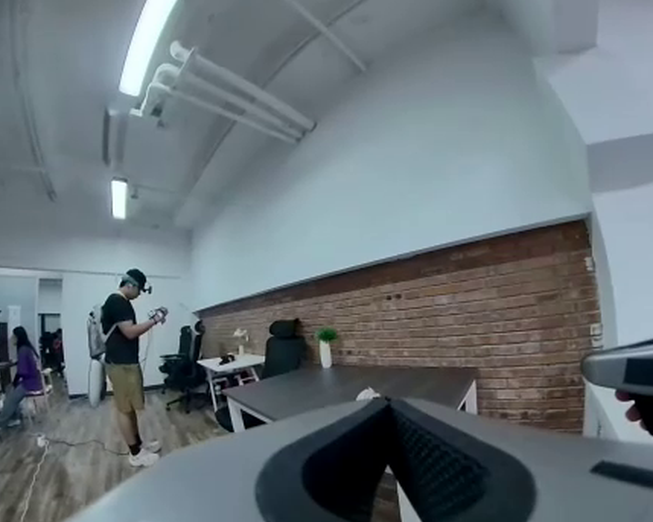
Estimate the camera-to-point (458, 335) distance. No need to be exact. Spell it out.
One hundred five centimetres.

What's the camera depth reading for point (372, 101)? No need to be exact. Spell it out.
One hundred fifty-seven centimetres.

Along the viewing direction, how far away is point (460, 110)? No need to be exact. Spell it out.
One hundred six centimetres.

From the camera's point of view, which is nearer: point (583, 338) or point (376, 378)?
Point (583, 338).

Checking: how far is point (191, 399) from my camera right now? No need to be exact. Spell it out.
Three hundred fifteen centimetres.

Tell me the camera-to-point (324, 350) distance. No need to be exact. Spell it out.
One hundred sixty-one centimetres.

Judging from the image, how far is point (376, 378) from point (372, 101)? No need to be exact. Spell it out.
One hundred ninety-two centimetres.

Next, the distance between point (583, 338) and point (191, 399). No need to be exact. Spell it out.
Four hundred fifty-seven centimetres.

